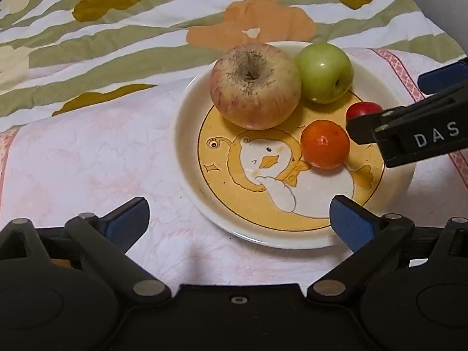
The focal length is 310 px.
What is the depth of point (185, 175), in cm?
21.6
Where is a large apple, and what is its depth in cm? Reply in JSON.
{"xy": [255, 80], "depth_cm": 22.8}
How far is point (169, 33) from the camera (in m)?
0.661
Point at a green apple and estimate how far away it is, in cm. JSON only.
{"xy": [325, 67], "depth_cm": 24.8}
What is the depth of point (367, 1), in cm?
68.1
